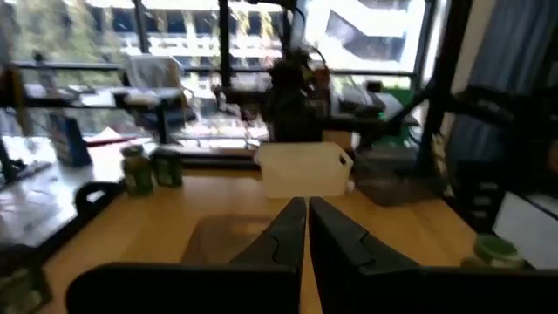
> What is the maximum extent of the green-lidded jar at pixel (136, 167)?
Around 10.8 centimetres long.
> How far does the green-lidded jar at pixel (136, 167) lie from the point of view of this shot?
Depth: 58.0 centimetres.
